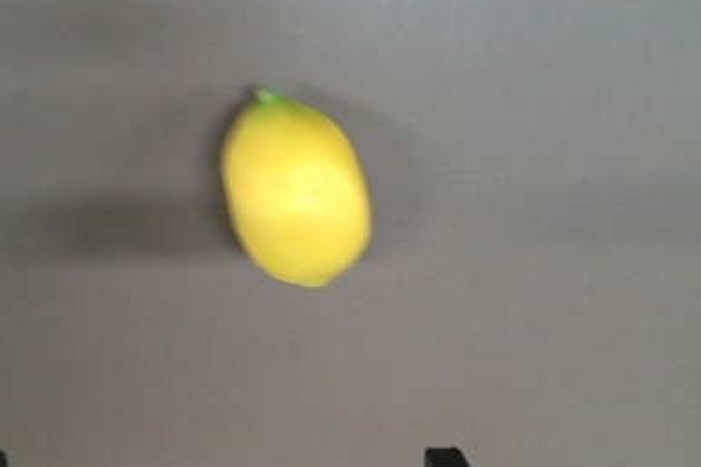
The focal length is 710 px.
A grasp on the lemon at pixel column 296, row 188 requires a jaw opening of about 0.06 meters.
